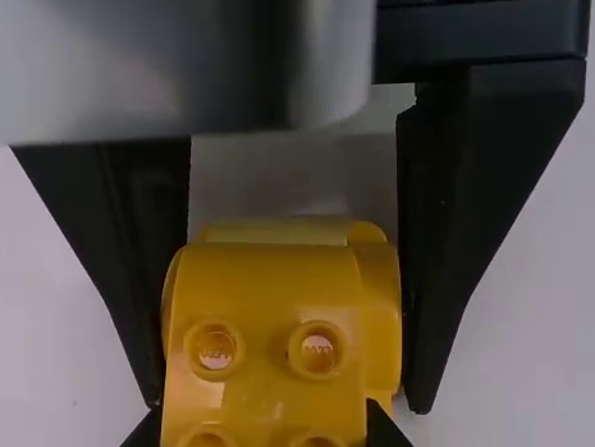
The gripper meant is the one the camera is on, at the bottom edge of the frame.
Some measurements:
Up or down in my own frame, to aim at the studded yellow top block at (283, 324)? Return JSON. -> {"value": "up"}
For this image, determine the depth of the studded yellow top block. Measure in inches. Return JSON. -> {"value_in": 3.1}
